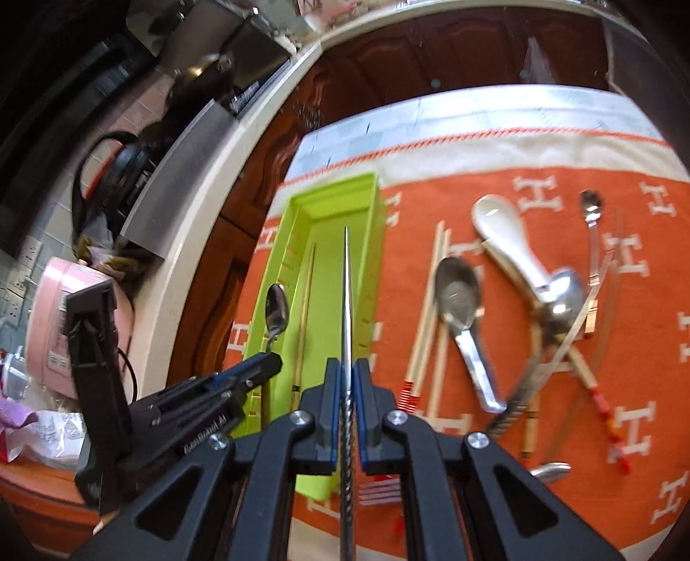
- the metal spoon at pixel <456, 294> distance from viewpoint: 19.7 centimetres
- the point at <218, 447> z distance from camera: 6.2 centimetres
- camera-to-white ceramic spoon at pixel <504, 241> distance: 19.1 centimetres
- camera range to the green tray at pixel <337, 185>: 27.2 centimetres
